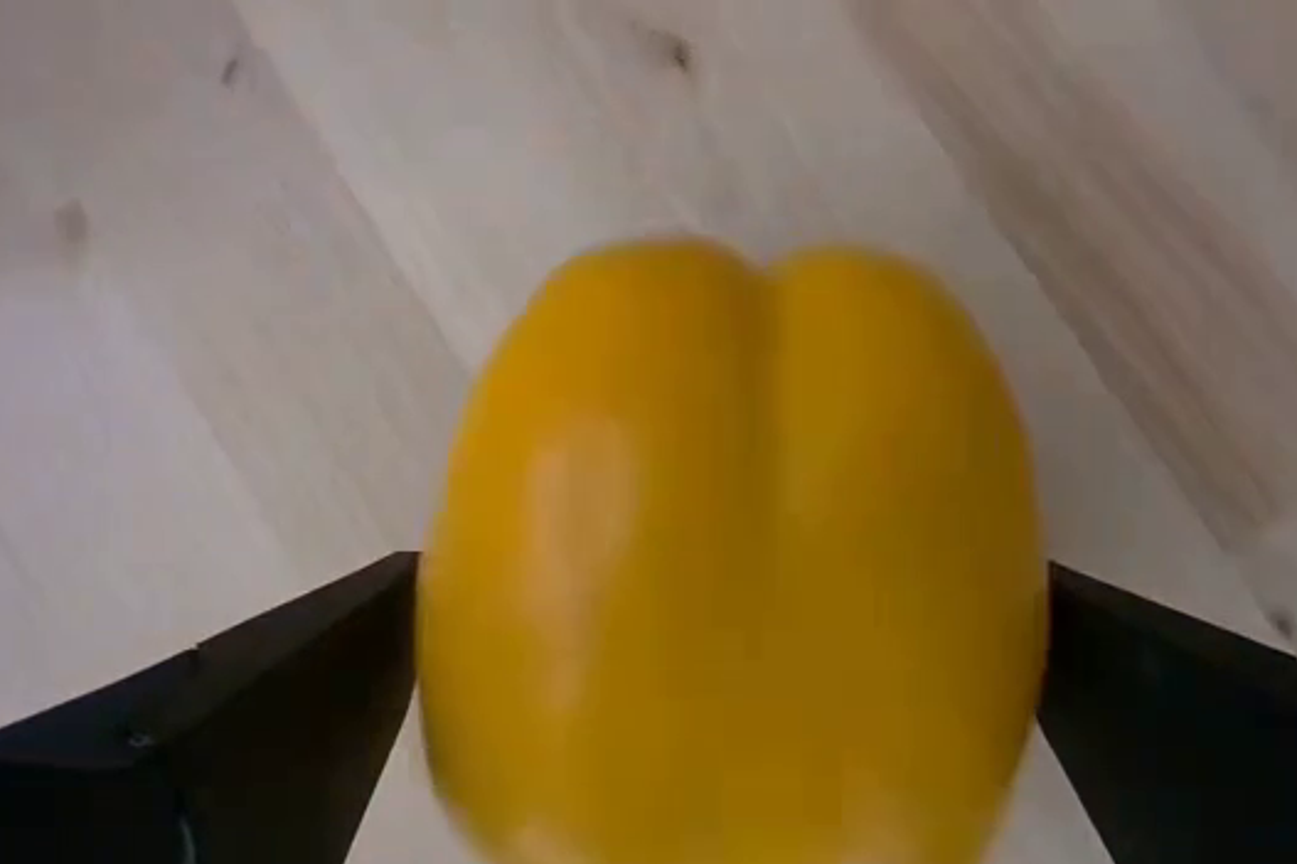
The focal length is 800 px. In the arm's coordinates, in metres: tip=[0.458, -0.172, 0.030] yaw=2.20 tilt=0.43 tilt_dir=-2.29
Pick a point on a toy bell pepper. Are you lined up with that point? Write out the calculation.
Toy bell pepper: at (732, 555)
Spot straight below the gripper: (725, 590)
Offset right in the image ~ 0.001 m
Offset up in the image ~ 0.007 m
Image right, in the arm's axes = (cos(yaw), sin(yaw)) = (cos(2.20), sin(2.20)) = (-0.589, 0.808)
Image up, in the arm's axes = (-sin(yaw), cos(yaw)) = (-0.808, -0.589)
Move = offset right * image right + offset up * image up = 0.001 * (-0.589, 0.808) + 0.007 * (-0.808, -0.589) = (-0.006, -0.003) m
New position = tip + move = (0.458, -0.172) + (-0.006, -0.003) = (0.452, -0.175) m
Distance to move = sqrt((-0.006)**2 + (-0.003)**2) = 0.007 m
Lined up (within 0.02 m)? 0.007 < 0.02, so yes
